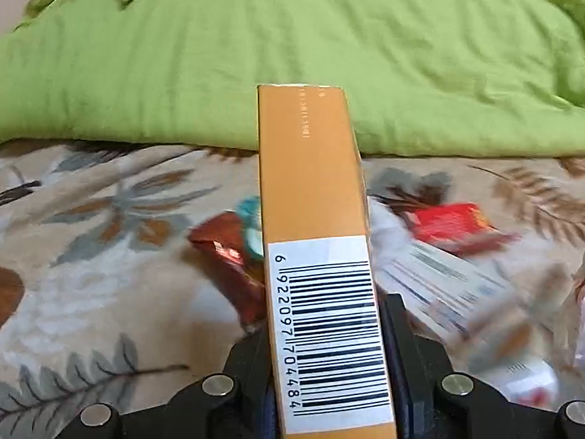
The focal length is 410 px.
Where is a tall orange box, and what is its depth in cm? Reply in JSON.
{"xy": [331, 374], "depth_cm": 7.9}
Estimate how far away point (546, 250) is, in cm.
34.3
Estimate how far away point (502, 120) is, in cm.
48.4
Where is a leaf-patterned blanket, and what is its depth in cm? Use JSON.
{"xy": [54, 287], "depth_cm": 25.4}
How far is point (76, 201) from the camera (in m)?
0.34
